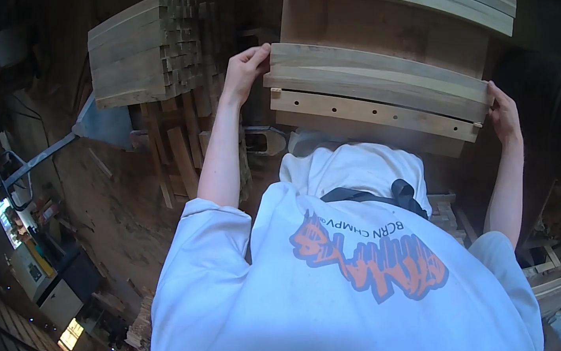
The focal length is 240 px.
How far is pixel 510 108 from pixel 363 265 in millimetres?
433

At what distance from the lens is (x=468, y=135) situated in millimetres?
398

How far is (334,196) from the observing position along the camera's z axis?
16.34 inches

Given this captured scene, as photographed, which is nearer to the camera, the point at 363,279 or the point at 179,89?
the point at 363,279

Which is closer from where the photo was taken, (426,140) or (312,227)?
(312,227)

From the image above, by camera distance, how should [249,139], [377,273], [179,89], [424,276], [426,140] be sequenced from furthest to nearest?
[249,139] → [179,89] → [426,140] → [377,273] → [424,276]

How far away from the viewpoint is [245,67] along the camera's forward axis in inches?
16.16

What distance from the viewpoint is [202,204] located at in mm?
368

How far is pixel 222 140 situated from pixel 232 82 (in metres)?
0.110

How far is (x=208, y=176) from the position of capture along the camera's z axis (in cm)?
40.7

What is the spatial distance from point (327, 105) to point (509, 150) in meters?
0.390

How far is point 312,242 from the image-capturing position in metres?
0.235

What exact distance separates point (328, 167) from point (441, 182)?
1.306 m

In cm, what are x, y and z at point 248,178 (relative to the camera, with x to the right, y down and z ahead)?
(-17.9, 1.8, 134.5)

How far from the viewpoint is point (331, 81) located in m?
0.428

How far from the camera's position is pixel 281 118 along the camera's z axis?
0.538m

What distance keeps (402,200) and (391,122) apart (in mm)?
163

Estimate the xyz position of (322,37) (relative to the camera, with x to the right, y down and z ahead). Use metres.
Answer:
(0.079, -0.277, 0.427)

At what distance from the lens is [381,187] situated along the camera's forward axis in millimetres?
401

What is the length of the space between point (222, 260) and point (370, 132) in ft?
1.284

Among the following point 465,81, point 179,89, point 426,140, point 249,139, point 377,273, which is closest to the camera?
point 377,273

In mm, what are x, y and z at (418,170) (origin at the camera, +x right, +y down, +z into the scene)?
(276, -7, 434)

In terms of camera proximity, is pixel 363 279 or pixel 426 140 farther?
pixel 426 140
